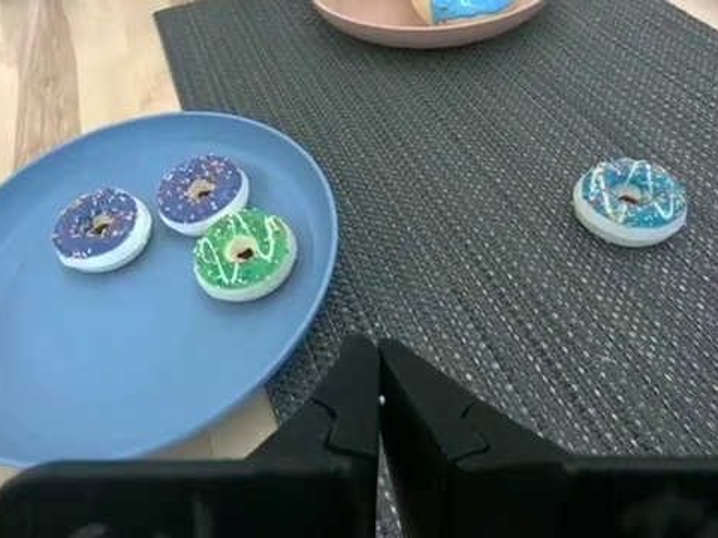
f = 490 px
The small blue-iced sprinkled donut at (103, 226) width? 4.8 centimetres
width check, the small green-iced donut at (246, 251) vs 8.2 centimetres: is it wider No
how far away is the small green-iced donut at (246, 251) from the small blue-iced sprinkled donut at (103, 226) 7.9 centimetres
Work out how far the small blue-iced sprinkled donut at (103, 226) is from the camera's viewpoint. 24.7 centimetres
